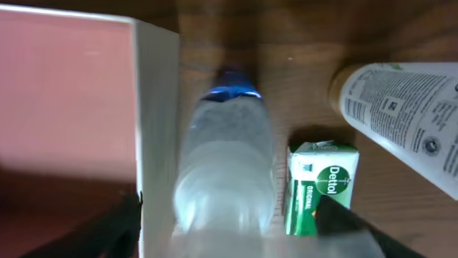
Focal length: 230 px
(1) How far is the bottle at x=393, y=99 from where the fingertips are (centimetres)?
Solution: 10.1 centimetres
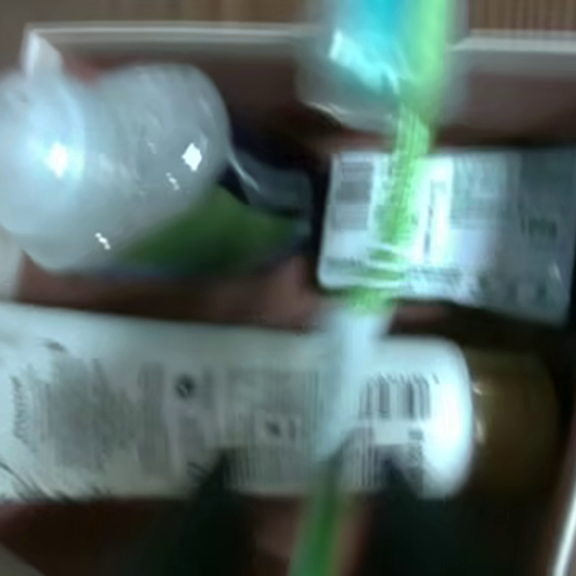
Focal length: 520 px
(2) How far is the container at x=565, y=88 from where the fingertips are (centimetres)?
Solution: 10.7 centimetres
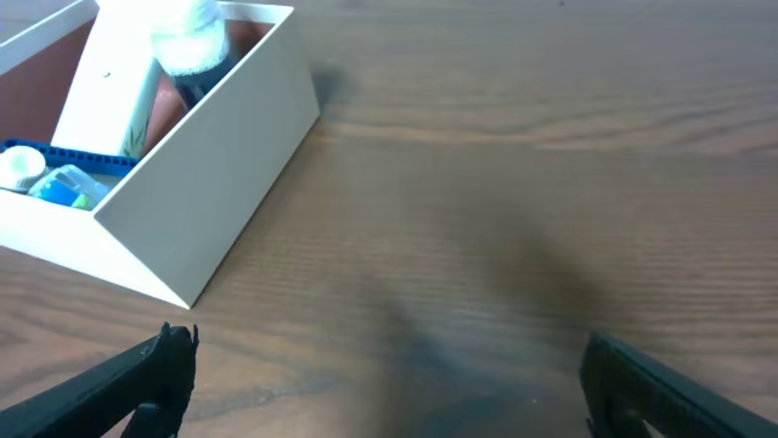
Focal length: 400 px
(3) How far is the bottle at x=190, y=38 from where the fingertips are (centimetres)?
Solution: 22.0 centimetres
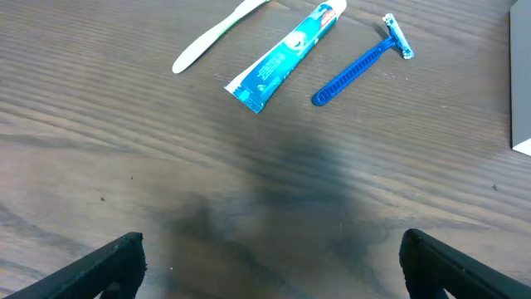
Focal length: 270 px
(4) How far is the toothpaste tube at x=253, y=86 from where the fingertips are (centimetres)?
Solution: 13.9 centimetres
